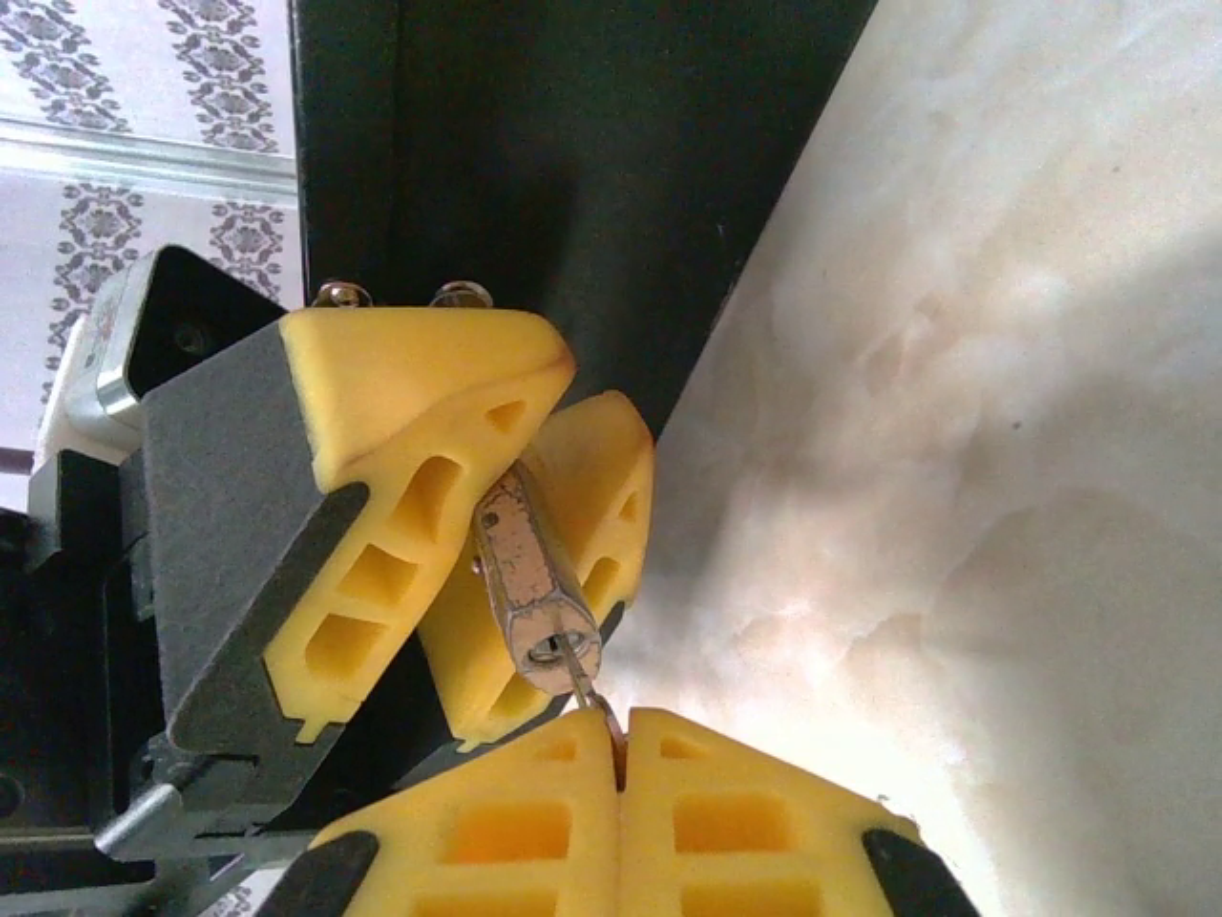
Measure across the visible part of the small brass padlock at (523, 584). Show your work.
Actual size ~ 1.2 cm
Edges: (491, 598), (570, 565)
Apparent size = sqrt((570 - 491)**2 + (598 - 565)**2) = 86 px
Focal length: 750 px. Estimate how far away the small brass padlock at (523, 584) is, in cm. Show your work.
Distance from the camera = focal length * actual size / apparent size = 750 * 1.2 / 86 = 10.5 cm
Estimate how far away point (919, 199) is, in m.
0.107
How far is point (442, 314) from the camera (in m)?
0.110
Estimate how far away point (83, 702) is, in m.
0.105
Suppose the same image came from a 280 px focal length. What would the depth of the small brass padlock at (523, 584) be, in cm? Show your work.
Distance from the camera = focal length * actual size / apparent size = 280 * 1.2 / 86 = 3.9 cm
